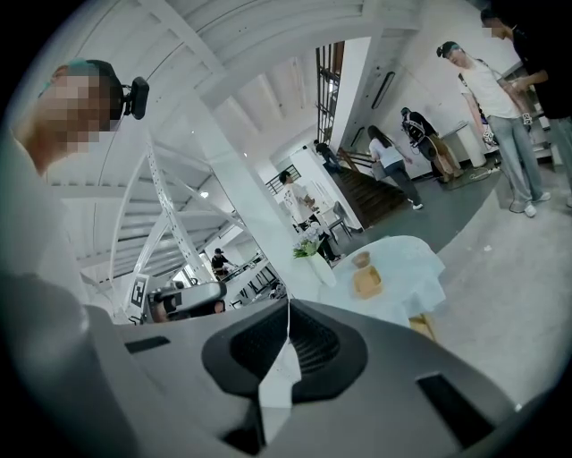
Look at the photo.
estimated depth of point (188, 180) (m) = 0.855
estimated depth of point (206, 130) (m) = 0.781
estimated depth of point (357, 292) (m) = 0.479
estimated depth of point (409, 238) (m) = 0.570
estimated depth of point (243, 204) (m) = 0.799
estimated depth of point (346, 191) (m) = 2.431
